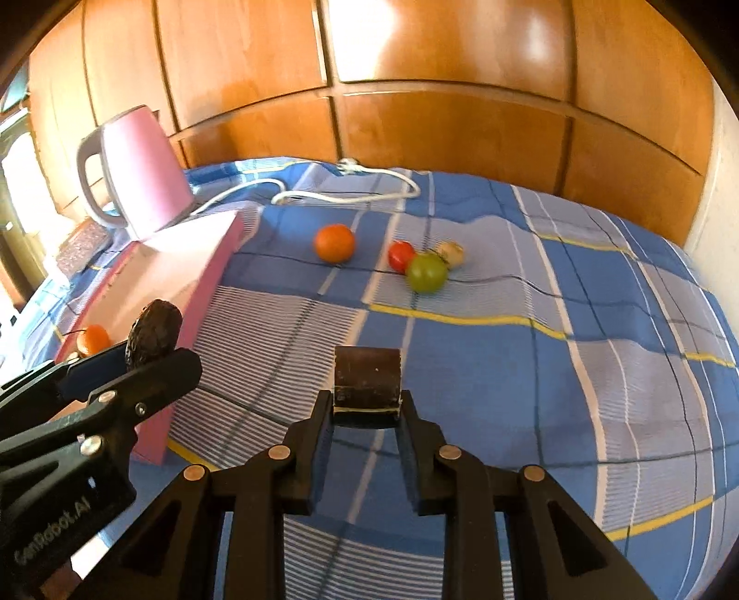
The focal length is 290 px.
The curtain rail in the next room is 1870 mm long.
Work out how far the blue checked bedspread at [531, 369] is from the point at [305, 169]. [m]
0.434 meters
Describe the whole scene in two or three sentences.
A black gripper holds a small dark brown block above a blue and grey checked cloth with white and yellow stripes. Several small round items in orange, red, green and tan lie on the cloth, with a white cord behind them and a pink kettle and a pink-edged box or tray to the left. Another black gripper arm reaches in from the left holding a dark, wrinkled object, and glossy brown wooden panels stand at the back.
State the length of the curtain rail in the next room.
The curtain rail in the next room is 1870 mm long.
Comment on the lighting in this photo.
The scene is brightly lit, with glare on the wooden panels and a washed-out bright area at the far left.
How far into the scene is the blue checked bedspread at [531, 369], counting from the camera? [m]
0.163 meters
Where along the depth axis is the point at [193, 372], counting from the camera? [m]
0.103 meters
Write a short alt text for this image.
Black gripper holding a small dark brown block over a blue checked cloth, with a pink kettle and small round items nearby.
